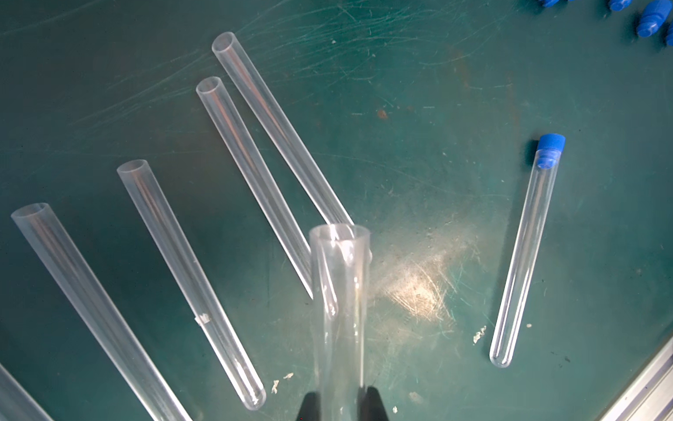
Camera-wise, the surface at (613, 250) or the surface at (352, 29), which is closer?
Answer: the surface at (352, 29)
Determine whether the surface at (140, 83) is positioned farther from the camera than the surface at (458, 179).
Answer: no
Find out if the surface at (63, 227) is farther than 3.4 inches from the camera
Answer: yes
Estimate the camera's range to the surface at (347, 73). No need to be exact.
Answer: 7 inches
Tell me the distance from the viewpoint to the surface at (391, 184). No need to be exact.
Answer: 8 inches
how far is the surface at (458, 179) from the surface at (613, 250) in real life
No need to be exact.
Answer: 6 inches
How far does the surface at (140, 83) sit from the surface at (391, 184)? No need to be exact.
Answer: 6 inches
